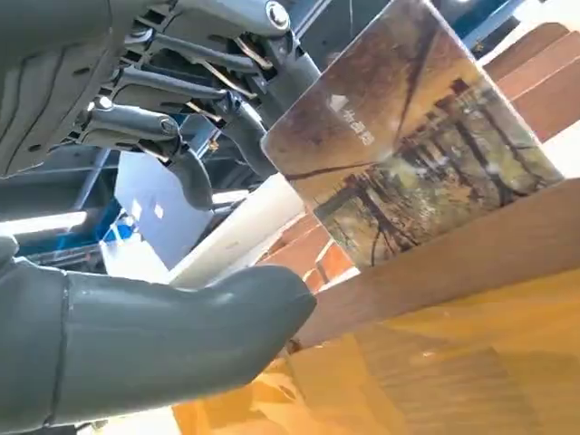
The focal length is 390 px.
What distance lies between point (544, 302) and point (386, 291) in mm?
34

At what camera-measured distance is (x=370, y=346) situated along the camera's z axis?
10.6 cm

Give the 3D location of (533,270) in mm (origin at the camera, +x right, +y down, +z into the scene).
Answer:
(49, 11, 80)

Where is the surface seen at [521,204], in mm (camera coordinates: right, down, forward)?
(46, -3, 80)

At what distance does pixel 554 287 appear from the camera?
7.8cm

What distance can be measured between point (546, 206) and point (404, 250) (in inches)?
1.39

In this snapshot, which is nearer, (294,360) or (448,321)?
(448,321)

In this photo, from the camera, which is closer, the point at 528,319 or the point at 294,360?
the point at 528,319

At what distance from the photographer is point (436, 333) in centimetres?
9.4

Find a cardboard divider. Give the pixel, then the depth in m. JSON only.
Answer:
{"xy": [468, 263], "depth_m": 0.088}

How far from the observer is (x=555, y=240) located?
7.7 centimetres

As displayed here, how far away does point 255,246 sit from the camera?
812 mm

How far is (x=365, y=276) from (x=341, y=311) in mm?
14

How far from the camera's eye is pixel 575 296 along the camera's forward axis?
0.249 ft

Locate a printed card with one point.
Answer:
(414,146)

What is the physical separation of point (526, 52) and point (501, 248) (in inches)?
5.92

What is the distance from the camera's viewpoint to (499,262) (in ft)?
0.276

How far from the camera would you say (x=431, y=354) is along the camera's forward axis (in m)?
0.096
